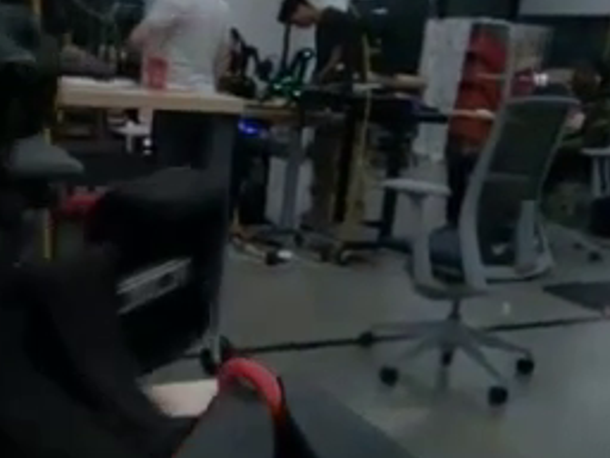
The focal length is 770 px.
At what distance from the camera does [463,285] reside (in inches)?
108.65

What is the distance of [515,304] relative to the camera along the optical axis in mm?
4053

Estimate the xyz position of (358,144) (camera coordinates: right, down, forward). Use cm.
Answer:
(27.6, -46.0, 438.7)

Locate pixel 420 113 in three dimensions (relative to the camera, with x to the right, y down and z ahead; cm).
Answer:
(61.0, -62.4, 440.2)

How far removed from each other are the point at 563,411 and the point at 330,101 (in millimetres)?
2119

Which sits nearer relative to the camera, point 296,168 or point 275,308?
point 275,308

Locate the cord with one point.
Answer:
(251, 382)

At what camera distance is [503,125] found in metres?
2.745

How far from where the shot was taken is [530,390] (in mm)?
3019

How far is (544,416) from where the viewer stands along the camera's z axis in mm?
2795

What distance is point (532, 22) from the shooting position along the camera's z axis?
5.689 metres

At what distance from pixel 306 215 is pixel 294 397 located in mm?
4530

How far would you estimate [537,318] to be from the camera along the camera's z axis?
3884 mm

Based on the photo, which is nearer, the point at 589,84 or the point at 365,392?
the point at 365,392

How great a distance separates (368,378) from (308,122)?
1.852m

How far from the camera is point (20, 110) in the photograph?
0.611ft

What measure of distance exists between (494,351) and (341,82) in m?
1.751

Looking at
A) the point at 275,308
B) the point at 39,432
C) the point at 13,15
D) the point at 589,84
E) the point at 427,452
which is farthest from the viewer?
the point at 589,84
